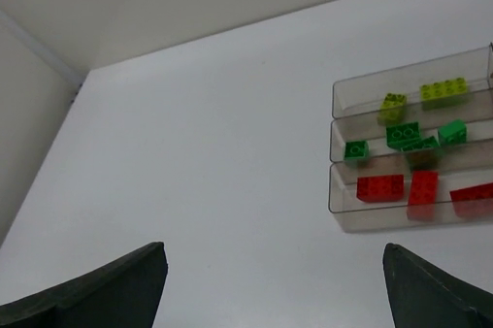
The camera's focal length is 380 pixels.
Estimate the left/right move needed to align the gripper with the green lego at (452, 133). (Unit: m) Format: JSON Use signs: + is right.

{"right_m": 0.221}

How far to go forward till I'm level with the green lego at (452, 133), in m? Format: JSON

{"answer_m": 0.314}

